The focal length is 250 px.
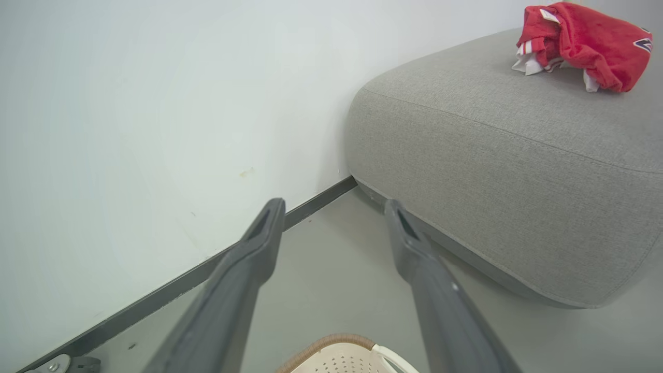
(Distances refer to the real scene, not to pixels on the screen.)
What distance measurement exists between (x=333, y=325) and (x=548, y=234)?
1.231 ft

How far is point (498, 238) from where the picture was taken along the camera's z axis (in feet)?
1.258

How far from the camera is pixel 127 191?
39.1cm

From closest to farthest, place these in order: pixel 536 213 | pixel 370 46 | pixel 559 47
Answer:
pixel 536 213 < pixel 559 47 < pixel 370 46

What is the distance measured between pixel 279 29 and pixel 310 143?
23.5 cm

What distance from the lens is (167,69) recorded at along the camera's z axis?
35.5 cm

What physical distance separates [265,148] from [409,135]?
288mm

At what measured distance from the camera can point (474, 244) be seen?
1.396ft

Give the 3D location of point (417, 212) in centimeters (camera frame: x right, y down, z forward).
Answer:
(16.7, 2.9, 49.4)

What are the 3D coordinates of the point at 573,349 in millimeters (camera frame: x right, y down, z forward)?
(411, 261, 399)

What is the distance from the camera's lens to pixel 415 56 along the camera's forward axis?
0.677m

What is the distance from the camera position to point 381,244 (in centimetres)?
59.6

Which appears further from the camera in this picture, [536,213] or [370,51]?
[370,51]

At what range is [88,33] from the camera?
285 mm

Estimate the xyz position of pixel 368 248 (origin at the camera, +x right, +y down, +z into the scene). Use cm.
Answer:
(8.4, 12.1, 59.1)

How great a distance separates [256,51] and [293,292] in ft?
1.529

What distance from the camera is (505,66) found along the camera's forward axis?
0.436m

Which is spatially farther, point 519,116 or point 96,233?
point 96,233

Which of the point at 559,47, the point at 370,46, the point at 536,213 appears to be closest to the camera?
the point at 536,213

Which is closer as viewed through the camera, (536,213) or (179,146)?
(536,213)

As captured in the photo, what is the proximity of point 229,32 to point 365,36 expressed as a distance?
305 mm

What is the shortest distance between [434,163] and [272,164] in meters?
0.331

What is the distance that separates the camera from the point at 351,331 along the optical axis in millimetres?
458
